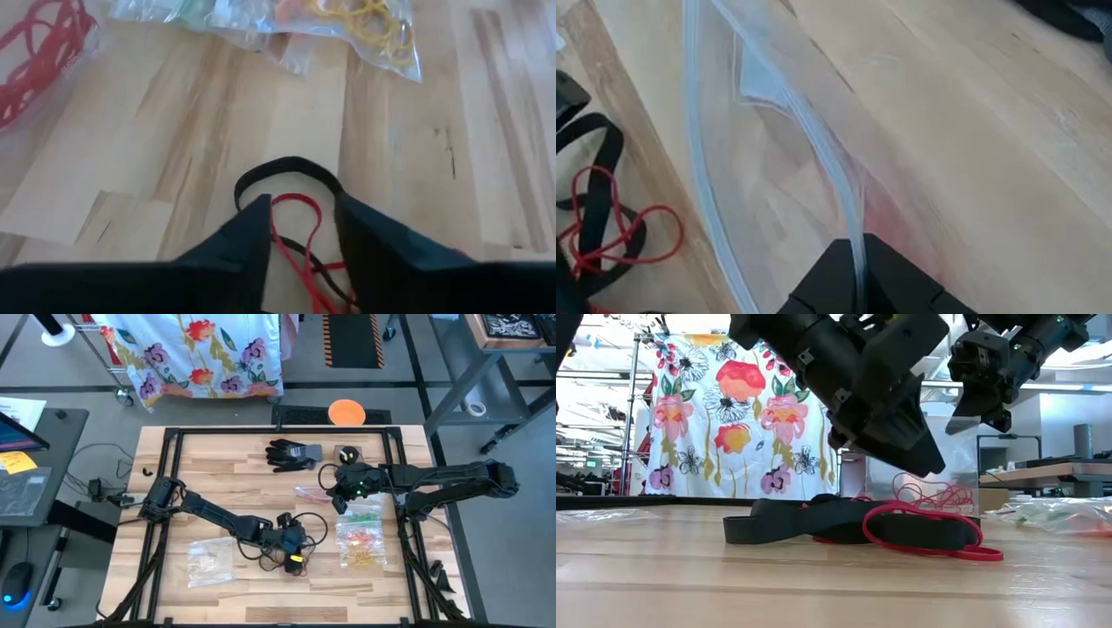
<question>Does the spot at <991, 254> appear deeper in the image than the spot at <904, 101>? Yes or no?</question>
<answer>No.</answer>
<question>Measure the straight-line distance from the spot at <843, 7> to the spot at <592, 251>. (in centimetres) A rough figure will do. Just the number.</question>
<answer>23</answer>
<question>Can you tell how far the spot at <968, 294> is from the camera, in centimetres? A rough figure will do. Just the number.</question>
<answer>22</answer>
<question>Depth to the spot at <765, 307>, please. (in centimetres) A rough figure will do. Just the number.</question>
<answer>24</answer>
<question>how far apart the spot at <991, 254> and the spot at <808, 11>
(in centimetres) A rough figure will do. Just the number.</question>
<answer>20</answer>
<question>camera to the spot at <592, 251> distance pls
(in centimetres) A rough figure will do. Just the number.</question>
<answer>28</answer>
